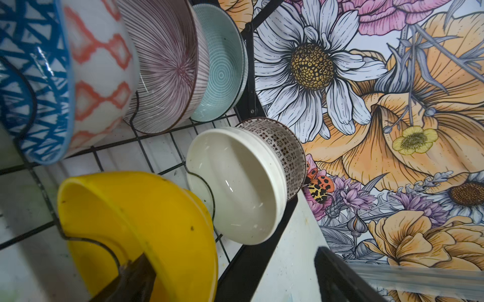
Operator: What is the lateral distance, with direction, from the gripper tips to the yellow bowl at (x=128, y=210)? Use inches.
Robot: Left: 1.7 inches.
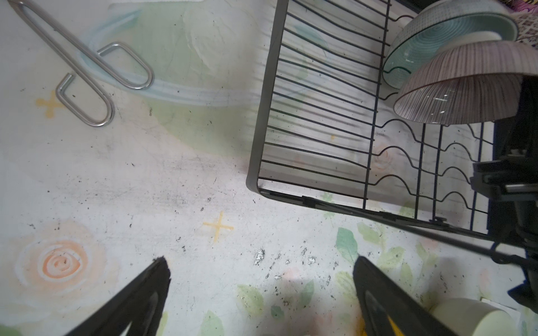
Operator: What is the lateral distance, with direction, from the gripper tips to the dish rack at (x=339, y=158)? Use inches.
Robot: Right: 4.1 inches.
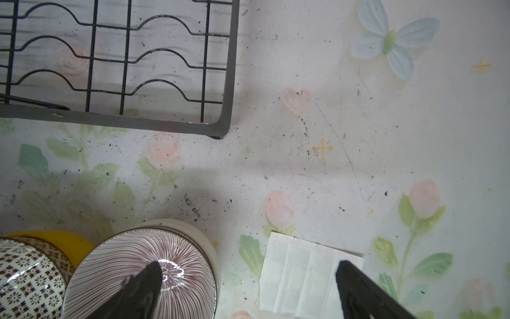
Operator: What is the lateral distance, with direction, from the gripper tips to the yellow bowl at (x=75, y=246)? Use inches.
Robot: Left: 6.7 inches.
